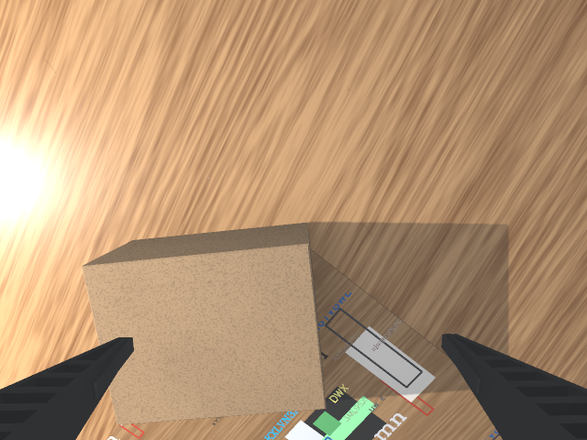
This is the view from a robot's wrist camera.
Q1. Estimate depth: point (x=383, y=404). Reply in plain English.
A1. I'd estimate 271 mm.

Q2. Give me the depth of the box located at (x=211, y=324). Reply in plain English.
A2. Estimated at 197 mm.

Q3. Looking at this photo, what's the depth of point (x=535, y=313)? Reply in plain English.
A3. Roughly 257 mm.

